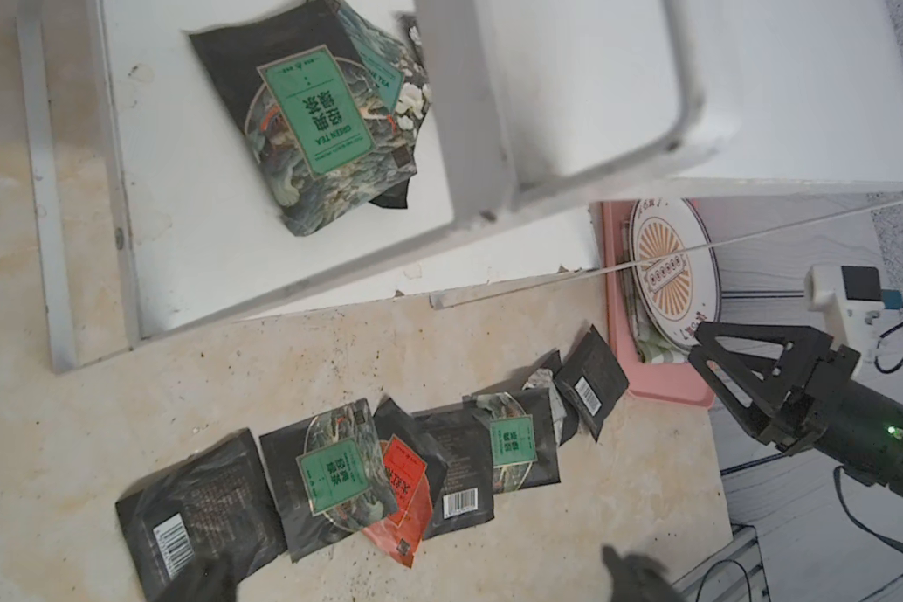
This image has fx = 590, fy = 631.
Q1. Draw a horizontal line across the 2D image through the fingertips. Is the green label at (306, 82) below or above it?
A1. above

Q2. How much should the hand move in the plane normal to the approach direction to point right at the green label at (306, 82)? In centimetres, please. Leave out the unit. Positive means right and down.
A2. [-4.1, -3.0]

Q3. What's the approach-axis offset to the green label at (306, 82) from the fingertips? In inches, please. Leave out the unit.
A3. 7.7

